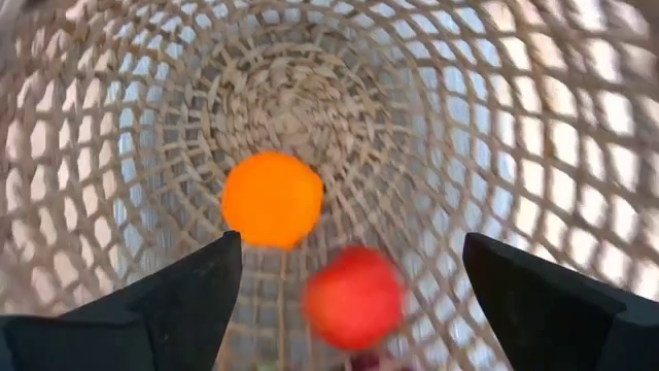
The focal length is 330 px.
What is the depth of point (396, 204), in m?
0.299
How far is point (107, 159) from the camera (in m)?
0.252
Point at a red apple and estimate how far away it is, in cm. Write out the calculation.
Position in the image: (353, 299)
Endpoints: (317, 336), (395, 266)
Size in the image = sqrt((395 - 317)^2 + (336 - 266)^2) = 105 px
Actual size ≈ 6.8 cm
Depth = focal length * actual size / size in the image = 330 * 6.8 / 105 = 21.4 cm
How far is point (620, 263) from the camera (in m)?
0.164
